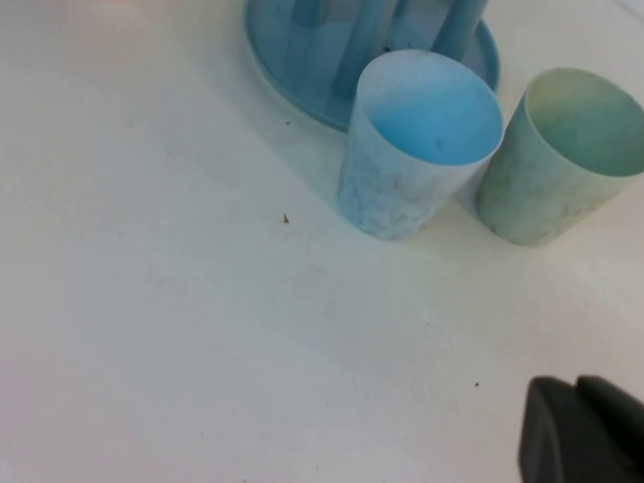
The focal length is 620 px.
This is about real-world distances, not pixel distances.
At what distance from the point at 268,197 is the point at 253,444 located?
14.4 cm

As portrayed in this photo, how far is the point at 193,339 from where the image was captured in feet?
1.040

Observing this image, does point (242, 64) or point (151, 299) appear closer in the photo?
point (151, 299)

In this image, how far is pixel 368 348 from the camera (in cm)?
33.7

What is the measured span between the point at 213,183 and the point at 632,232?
28.1 cm

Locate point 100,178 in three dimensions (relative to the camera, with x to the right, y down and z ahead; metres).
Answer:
(-0.124, -0.036, 0.354)

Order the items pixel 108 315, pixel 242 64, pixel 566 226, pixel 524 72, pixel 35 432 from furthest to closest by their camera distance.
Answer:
pixel 524 72
pixel 242 64
pixel 566 226
pixel 108 315
pixel 35 432

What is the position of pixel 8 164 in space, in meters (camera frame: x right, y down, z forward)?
(-0.170, -0.042, 0.345)

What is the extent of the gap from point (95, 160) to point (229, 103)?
93mm

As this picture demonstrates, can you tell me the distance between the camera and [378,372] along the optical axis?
331mm

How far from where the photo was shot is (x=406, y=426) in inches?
12.53

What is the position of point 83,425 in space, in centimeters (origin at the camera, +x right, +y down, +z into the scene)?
(-10.8, 8.4, 28.4)

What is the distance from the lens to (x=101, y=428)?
0.936 feet

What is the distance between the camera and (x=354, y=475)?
0.300 meters

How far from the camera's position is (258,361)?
12.53 inches

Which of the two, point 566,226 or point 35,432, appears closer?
point 35,432

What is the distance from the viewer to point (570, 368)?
359 mm

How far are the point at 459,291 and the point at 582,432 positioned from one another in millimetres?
279

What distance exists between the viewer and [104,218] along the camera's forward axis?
0.341m

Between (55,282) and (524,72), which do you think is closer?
(55,282)

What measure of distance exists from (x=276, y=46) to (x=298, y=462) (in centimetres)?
27.7

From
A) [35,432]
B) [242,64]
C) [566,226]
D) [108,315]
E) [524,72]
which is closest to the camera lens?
[35,432]

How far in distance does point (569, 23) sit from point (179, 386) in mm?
449
